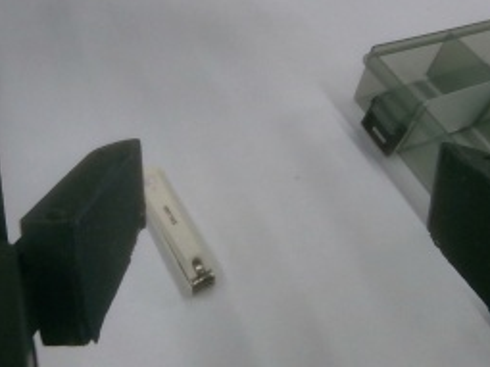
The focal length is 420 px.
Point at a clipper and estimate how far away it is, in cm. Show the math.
Location: (173, 227)
Edge pixels: (154, 237), (190, 219)
Apparent span = sqrt((190 - 154)^2 + (237 - 219)^2) = 40 px
Actual span: about 1.9 cm
Distance from the camera = focal length * actual span / apparent span = 420 * 1.9 / 40 = 19.9 cm
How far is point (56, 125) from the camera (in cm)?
23.5
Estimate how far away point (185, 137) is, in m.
0.239
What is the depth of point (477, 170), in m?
0.083
